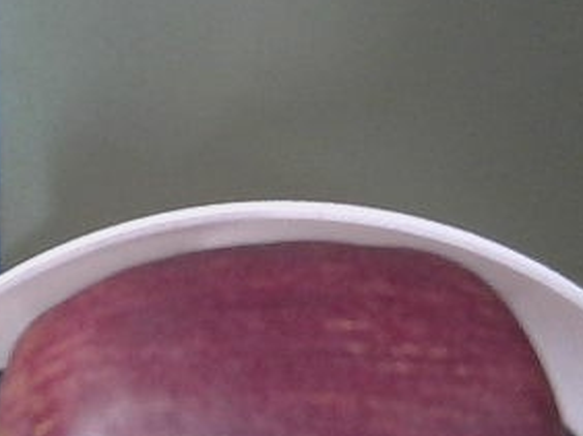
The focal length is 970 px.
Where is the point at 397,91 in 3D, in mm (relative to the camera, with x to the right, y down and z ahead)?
(21, -25, 198)

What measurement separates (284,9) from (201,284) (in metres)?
0.08

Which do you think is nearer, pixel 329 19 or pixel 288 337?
pixel 288 337

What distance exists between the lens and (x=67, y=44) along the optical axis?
18.7 centimetres

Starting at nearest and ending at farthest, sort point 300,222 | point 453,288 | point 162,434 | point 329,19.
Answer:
point 162,434
point 453,288
point 300,222
point 329,19

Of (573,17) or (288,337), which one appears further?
(573,17)

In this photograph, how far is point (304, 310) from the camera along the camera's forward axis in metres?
0.12

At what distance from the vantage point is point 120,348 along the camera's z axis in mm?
117

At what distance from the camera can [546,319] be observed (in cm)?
19.0

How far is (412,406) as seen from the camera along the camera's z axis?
0.12m

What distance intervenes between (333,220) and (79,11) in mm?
65

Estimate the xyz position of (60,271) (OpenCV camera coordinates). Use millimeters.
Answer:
(-41, 10, 169)

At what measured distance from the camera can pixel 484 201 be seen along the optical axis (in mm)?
206

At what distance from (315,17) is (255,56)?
14 millimetres

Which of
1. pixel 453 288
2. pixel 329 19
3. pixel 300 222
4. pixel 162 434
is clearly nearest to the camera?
pixel 162 434

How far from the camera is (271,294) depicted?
0.12m

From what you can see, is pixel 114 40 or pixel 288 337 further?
pixel 114 40

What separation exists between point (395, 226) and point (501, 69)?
0.05 metres

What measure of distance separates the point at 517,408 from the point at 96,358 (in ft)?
0.17

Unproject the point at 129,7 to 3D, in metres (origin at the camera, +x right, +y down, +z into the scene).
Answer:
(-0.032, -0.041, 0.186)

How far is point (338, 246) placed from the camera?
0.453 ft

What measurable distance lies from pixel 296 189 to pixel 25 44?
2.44 inches

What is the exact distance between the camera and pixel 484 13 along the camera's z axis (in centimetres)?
19.6
